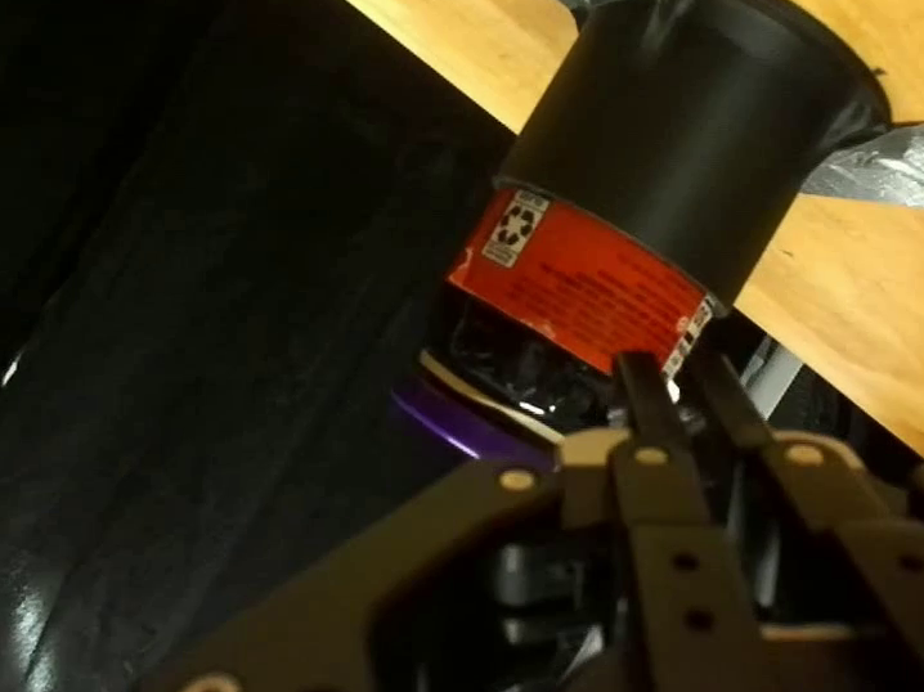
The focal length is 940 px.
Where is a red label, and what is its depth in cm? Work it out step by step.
Location: (554, 266)
Edges: (552, 341), (617, 231)
Apparent size = √((617 − 552)² + (341 − 231)²) = 128 px
Real size ≈ 3.2 cm
Distance from the camera = focal length × real size ÷ apparent size = 940 × 3.2 ÷ 128 = 23.5 cm
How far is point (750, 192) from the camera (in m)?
0.25
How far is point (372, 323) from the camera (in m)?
0.79
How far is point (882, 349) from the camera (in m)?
0.54
